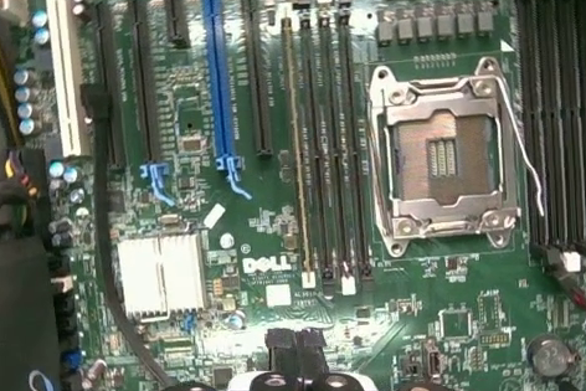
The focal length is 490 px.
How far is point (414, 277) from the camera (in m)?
0.270
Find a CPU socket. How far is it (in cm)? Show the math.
Position in the image: (441, 144)
Endpoints: (437, 79), (450, 234)
Apparent size = √((450 − 437)² + (234 − 79)²) = 156 px
True size ≈ 8.4 cm
Depth = focal length × true size / apparent size = 490 × 8.4 / 156 = 26.4 cm
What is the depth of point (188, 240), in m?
0.266
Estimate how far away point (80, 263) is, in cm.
28.0
